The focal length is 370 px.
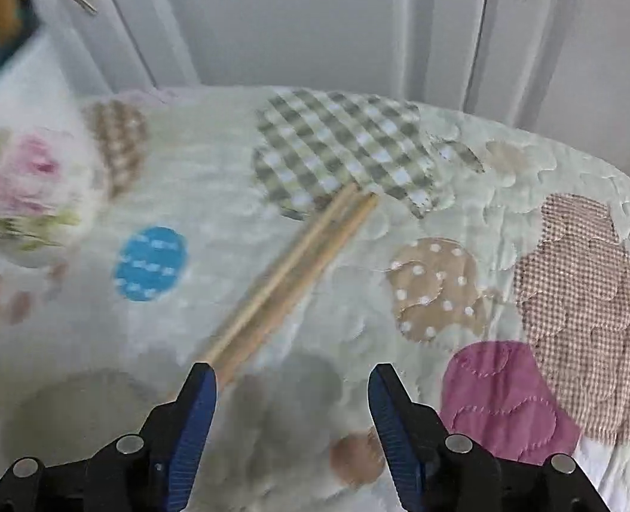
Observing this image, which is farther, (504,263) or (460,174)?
(460,174)

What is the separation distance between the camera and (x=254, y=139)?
0.20 m

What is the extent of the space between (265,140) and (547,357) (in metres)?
0.18

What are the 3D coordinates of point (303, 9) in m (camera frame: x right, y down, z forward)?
(-0.007, -0.283, 0.353)

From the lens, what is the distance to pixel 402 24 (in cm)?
35.3

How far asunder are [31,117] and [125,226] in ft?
0.27

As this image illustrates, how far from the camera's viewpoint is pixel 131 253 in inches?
6.95

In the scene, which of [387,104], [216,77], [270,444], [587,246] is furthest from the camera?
[216,77]

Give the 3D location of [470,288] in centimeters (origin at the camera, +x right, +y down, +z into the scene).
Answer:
(6.9, 1.4, 15.3)

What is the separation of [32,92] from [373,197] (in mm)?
171

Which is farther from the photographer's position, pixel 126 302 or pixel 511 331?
pixel 126 302

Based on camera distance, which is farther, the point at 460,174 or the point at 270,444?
the point at 460,174

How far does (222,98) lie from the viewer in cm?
22.8

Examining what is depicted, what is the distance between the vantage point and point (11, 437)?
129 mm

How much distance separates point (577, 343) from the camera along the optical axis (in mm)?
135

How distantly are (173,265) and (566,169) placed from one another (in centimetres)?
22.9

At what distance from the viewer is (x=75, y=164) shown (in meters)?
0.16

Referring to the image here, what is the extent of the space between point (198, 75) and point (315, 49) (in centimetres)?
17.3

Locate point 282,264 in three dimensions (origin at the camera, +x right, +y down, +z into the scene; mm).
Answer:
(-15, 4, 166)

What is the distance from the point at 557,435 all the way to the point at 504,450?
0.089 ft

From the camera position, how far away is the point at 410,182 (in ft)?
0.60

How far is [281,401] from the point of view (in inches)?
5.40

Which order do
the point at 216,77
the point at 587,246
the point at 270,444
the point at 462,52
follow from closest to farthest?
the point at 270,444 → the point at 587,246 → the point at 462,52 → the point at 216,77
